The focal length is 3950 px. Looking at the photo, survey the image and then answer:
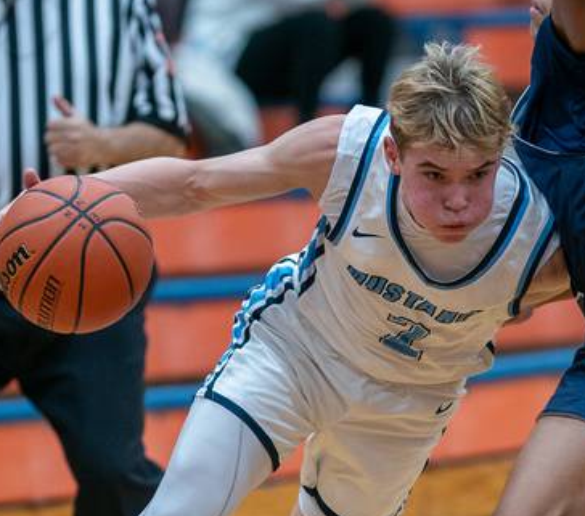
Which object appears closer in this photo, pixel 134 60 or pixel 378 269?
pixel 378 269

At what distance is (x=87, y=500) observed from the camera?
8.85 m

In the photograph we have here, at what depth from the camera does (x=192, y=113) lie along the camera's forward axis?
557 inches

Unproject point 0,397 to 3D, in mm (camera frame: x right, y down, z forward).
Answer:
(-916, 440, 12444)

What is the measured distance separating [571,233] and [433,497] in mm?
6238

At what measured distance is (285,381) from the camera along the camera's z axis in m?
7.47

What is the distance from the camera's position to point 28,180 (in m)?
7.11

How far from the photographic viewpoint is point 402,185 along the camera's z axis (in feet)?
22.5

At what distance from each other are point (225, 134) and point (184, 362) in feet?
4.49

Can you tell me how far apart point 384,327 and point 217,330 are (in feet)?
19.2

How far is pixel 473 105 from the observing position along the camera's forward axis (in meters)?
6.55

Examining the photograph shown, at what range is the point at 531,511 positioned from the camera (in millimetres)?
6477

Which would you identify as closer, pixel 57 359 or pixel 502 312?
pixel 502 312

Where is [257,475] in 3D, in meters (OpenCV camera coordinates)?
(-0.06, 0.40, 7.31)

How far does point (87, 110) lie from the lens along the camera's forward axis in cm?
913

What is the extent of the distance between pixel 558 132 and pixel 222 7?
7893mm

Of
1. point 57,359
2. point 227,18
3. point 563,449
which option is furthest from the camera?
point 227,18

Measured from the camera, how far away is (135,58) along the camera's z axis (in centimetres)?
919

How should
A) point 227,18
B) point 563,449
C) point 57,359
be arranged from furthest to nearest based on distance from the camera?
1. point 227,18
2. point 57,359
3. point 563,449

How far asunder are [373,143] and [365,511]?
948mm

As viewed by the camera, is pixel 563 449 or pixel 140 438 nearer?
pixel 563 449

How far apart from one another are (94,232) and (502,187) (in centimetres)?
73

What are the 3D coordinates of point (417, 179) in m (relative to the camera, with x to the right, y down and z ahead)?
(0.21, -0.13, 6.69)
